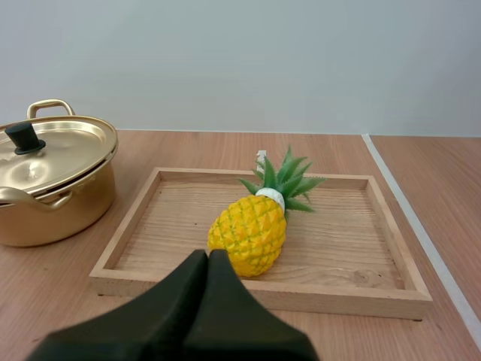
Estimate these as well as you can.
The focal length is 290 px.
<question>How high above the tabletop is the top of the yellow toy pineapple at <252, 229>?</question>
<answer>0.068 m</answer>
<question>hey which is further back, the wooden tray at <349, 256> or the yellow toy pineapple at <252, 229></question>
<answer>the wooden tray</answer>
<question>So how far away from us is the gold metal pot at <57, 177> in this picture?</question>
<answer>0.259 m</answer>
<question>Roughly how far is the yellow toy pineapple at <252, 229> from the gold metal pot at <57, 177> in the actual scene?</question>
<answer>0.183 m</answer>
